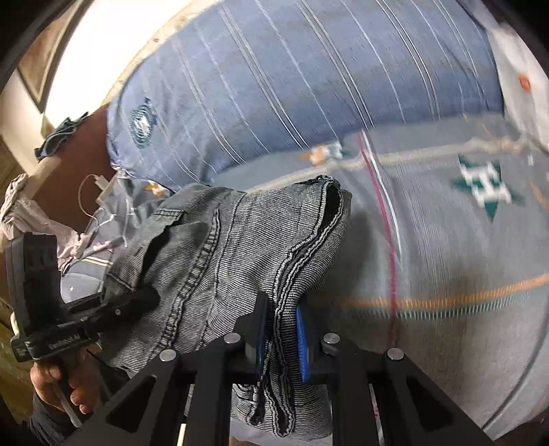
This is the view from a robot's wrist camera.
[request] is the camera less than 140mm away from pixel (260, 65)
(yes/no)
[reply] No.
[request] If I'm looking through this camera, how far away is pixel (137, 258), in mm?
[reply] Approx. 163mm.
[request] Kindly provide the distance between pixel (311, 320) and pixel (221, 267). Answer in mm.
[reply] Approx. 84mm.
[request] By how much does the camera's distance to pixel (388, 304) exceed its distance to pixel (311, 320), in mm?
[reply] Approx. 65mm.
